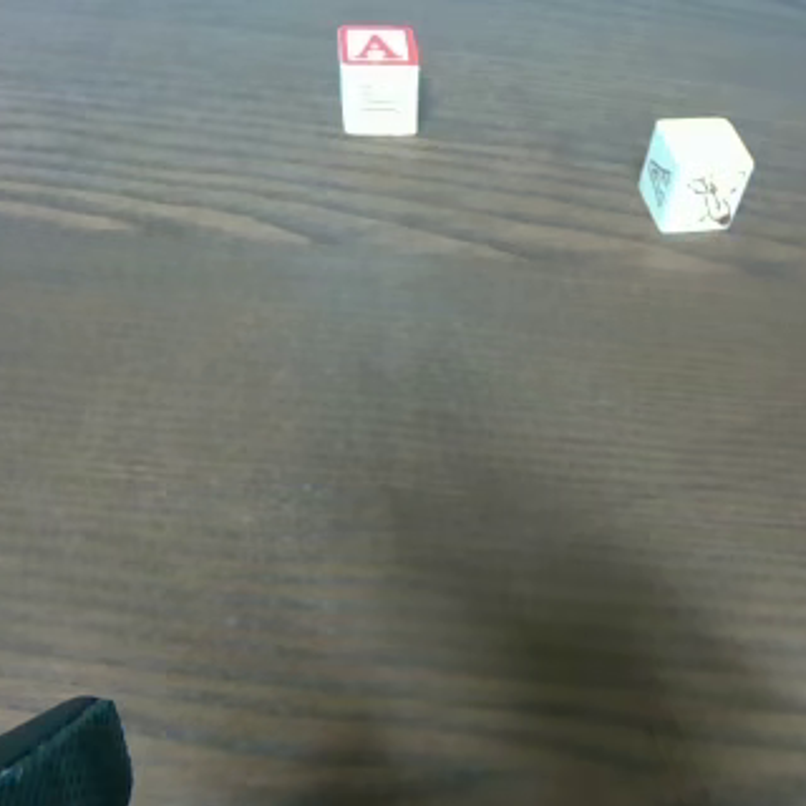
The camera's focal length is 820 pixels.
Measured along the approach axis, the fingertips are short of the white block at (x=698, y=162) by 24.2 cm.
In the end effector frame, the vertical misalignment between the approach axis and the white block at (x=698, y=162) is 3.7 cm up.
